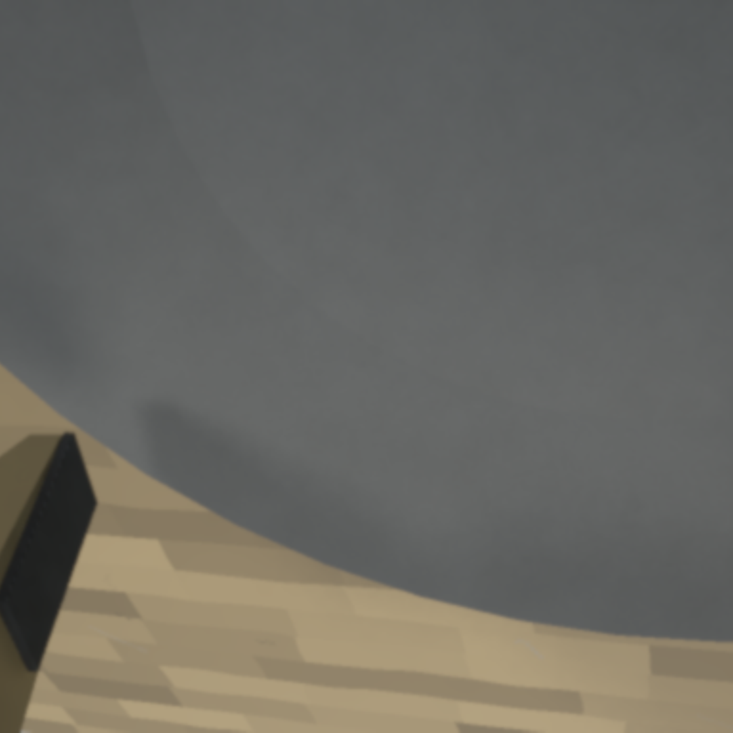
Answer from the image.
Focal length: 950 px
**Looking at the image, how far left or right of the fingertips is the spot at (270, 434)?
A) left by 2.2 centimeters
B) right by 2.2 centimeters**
A

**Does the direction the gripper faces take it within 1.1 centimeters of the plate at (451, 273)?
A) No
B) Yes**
A

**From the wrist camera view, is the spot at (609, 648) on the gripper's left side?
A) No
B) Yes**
A

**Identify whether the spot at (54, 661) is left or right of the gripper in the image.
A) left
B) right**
A

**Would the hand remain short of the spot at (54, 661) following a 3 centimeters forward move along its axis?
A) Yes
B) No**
A

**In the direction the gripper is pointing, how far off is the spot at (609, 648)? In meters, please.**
0.018 meters

